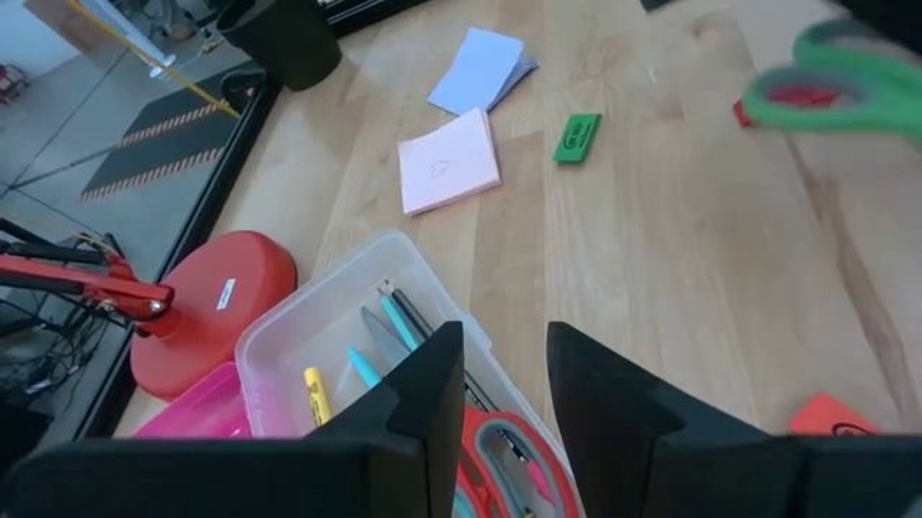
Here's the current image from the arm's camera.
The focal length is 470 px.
(1) Would turning the camera right reduce the error in centring the green-handled scissors at (875,79)?
Solution: yes
(2) To remove the red eraser at (824,417) from the shot by discarding one half, left or right, which half goes?
Solution: right
(3) If you sort the red eraser at (824,417) and the teal pen at (363,366) by x ascending, which is at index 0, the red eraser at (824,417) or the teal pen at (363,366)?
Solution: the teal pen
(4) If every pixel's x is replaced by image width minus x, does the yellow pen at (311,373) then sit to the left or right of the red-handled scissors at (487,489)?
Solution: right
(5) Someone ordered these by distance from the lens, farthest first: the teal pen at (363,366), then the red eraser at (824,417). Is that correct or wrong?
Solution: correct
(6) For a time-of-flight sensor at the lens, would the yellow pen at (311,373) or the red eraser at (824,417) return its echo earlier? Answer the red eraser at (824,417) or the yellow pen at (311,373).
Solution: the red eraser
